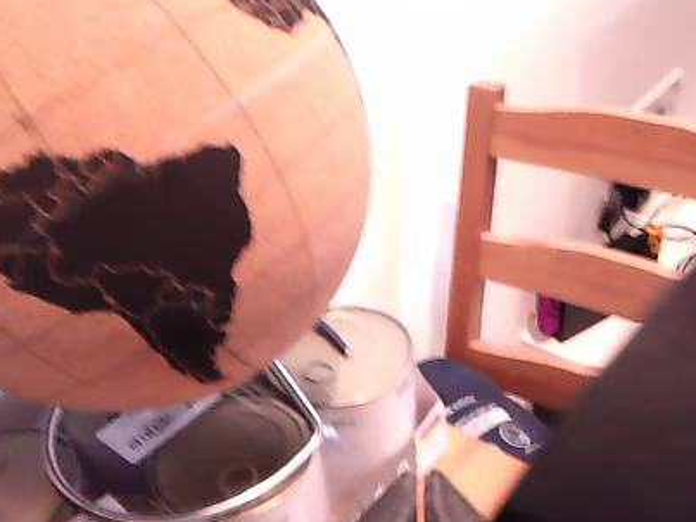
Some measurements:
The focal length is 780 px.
the spot at x=272, y=464 distance from lens	45.6 centimetres.
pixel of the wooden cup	Not found.
true distance the spot at x=266, y=396 to the spot at x=215, y=50	26.1 centimetres.
cork globe (x, y)	x=87, y=144
wooden chair pixel	x=577, y=272
